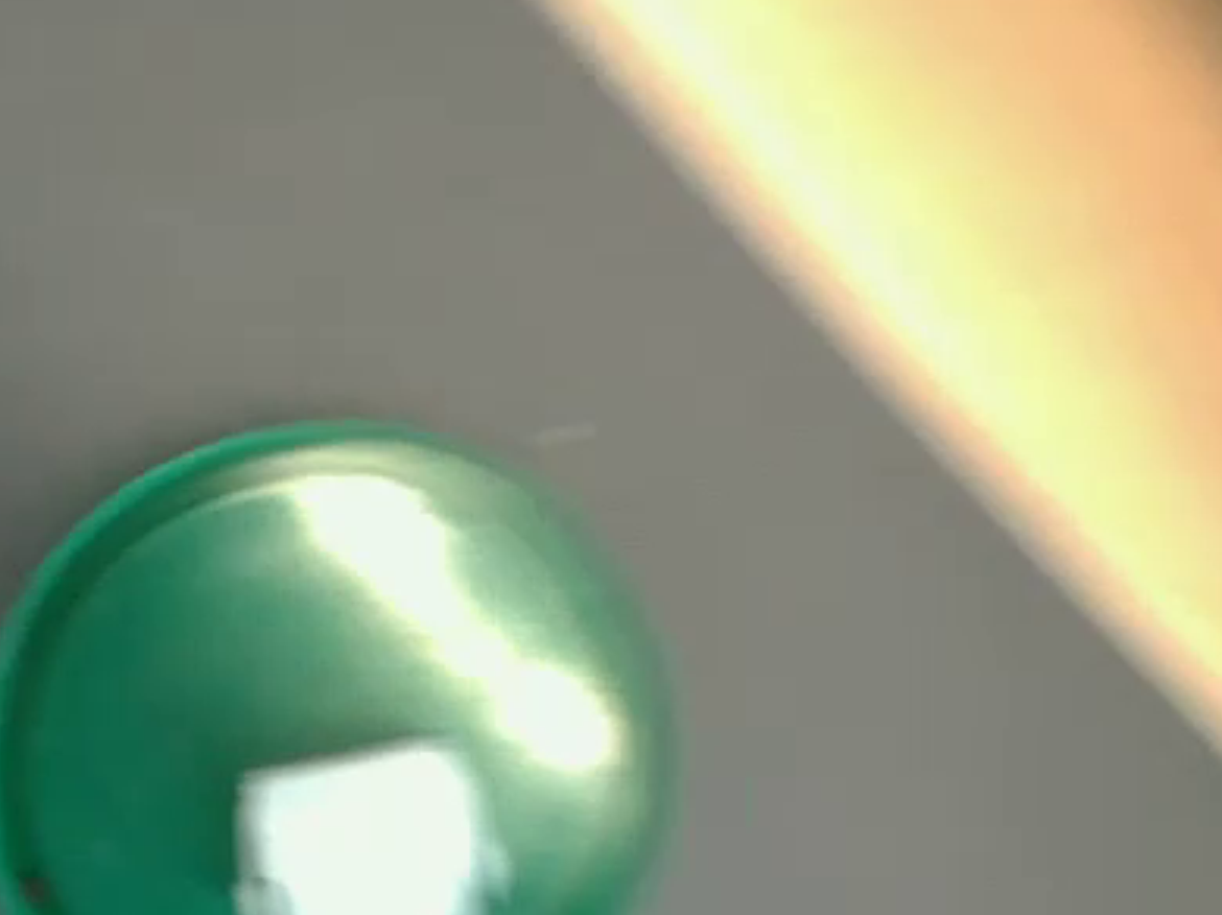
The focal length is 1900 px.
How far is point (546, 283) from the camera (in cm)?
24.4
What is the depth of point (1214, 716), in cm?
26.8
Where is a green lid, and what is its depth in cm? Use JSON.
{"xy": [302, 593], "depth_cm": 25.0}
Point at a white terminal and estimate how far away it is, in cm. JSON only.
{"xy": [371, 853], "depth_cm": 24.8}
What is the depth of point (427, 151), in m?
0.238
